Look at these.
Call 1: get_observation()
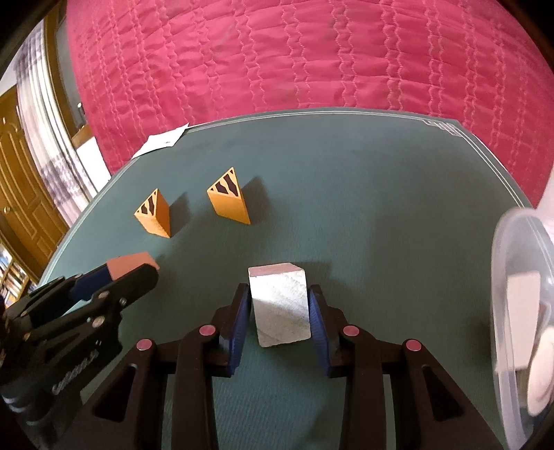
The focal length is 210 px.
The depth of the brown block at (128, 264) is 0.129 m.
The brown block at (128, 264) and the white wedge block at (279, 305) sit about 0.115 m from each other.
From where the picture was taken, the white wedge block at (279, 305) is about 0.103 m away.
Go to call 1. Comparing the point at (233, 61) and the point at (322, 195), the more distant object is the point at (233, 61).
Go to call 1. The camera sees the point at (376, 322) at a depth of 0.112 m.
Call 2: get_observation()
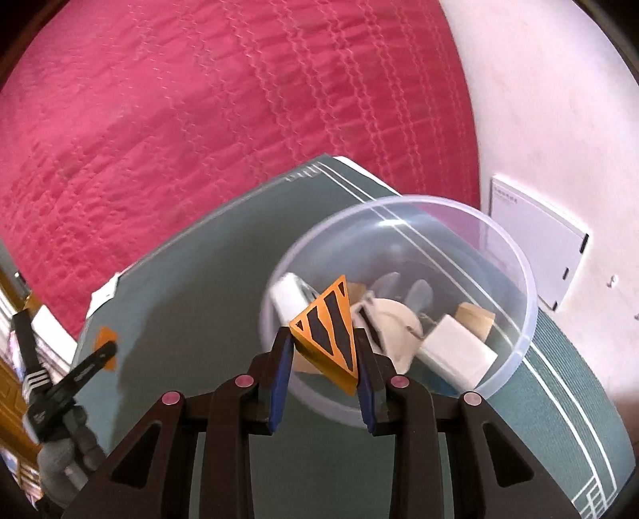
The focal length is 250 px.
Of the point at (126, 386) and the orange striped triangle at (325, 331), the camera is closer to the orange striped triangle at (325, 331).
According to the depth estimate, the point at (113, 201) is 0.446 m from the camera.
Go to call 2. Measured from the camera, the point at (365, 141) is 0.548 m away.
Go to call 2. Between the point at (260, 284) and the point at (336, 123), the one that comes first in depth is the point at (260, 284).
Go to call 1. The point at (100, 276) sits 0.119 m from the camera.
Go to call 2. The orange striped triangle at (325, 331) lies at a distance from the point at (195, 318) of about 0.243 m.
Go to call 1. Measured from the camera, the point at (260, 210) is 0.195 m away.
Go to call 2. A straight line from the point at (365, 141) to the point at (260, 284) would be 0.464 m long.
